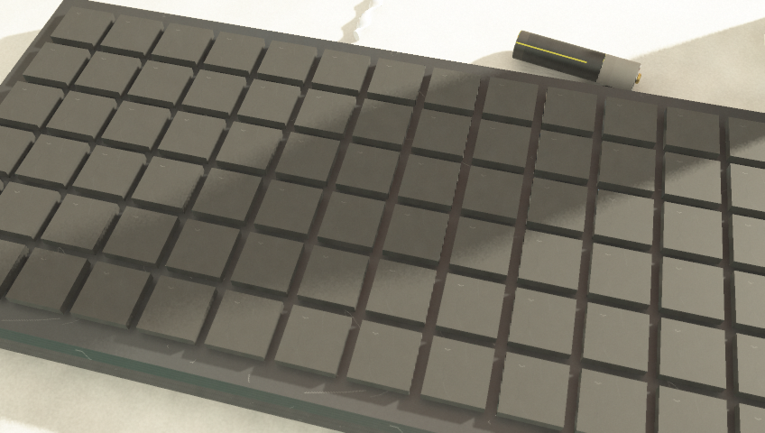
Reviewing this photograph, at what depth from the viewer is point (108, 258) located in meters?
0.198

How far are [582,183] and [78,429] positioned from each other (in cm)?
15.8

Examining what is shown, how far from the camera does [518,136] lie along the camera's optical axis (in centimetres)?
21.8

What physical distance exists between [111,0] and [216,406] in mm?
177

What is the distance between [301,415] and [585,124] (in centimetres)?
12.3

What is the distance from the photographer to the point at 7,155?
0.706ft

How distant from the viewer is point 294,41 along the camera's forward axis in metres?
0.246

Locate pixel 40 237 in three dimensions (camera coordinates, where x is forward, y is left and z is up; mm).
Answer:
(202, 99, -6)

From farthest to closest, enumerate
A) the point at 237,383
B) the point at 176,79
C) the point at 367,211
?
the point at 176,79, the point at 367,211, the point at 237,383

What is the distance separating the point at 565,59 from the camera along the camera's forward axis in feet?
0.816

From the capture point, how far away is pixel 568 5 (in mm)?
277

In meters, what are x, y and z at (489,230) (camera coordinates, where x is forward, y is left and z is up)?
(0.199, -0.030, -0.004)

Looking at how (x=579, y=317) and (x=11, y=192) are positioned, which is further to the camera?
(x=11, y=192)

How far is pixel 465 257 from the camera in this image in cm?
19.4

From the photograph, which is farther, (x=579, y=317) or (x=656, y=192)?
(x=656, y=192)

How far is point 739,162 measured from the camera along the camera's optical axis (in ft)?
0.705

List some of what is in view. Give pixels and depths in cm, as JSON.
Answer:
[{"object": "battery", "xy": [576, 60], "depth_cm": 24.8}]

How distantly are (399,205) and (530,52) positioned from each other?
0.088m
